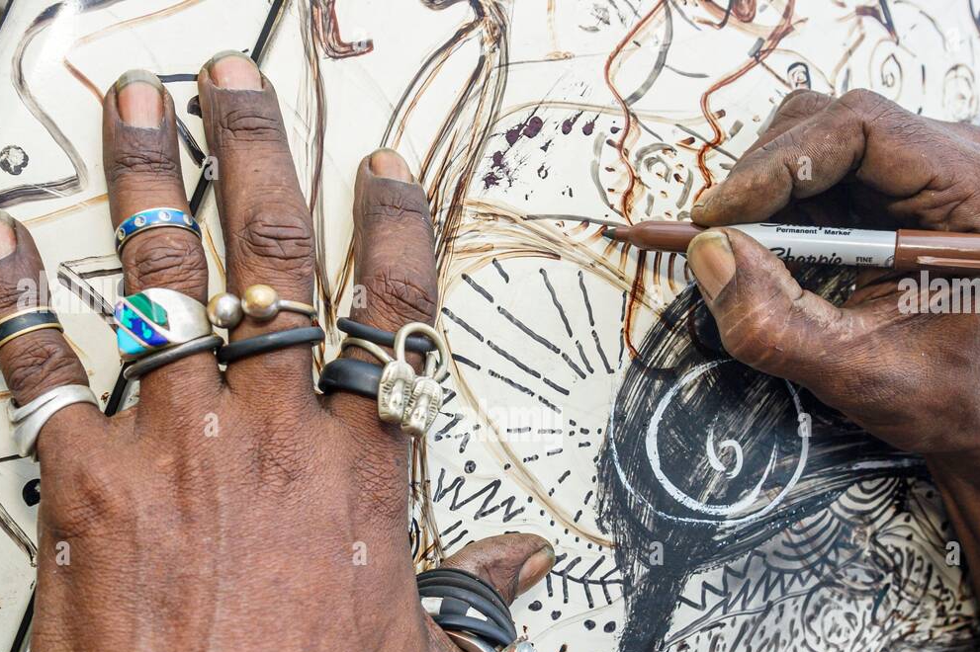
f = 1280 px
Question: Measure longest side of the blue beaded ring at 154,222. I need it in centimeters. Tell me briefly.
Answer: 2.0 cm end to end.

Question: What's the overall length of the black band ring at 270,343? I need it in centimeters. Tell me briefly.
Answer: Approximately 2.9 cm.

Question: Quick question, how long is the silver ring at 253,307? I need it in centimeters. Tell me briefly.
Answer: Somewhere around 2.8 cm.

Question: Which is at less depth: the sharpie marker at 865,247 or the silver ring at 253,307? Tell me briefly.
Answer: The nearer one is the silver ring.

